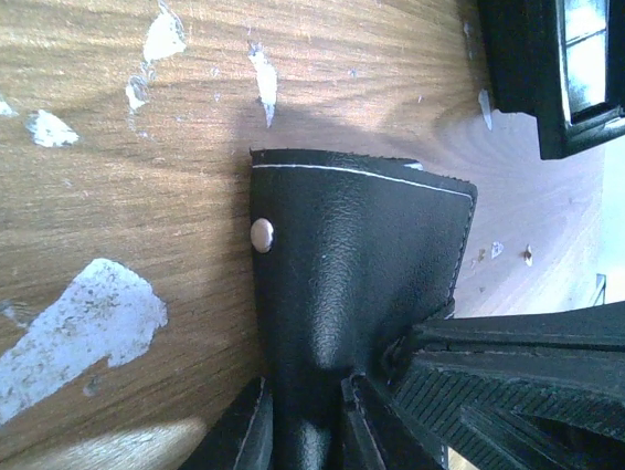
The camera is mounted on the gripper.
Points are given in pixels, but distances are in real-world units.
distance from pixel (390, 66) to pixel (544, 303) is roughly 0.267 m
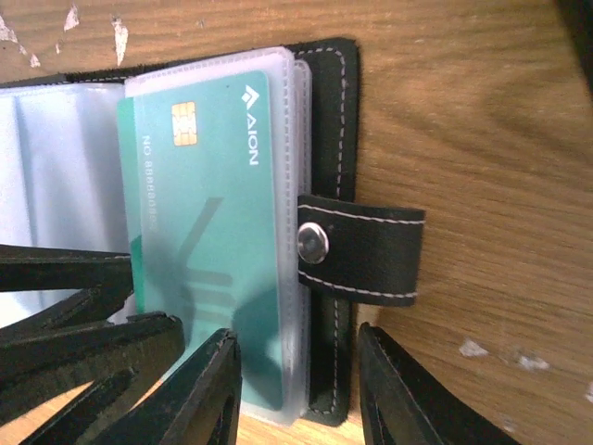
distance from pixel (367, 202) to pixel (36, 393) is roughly 0.083 m
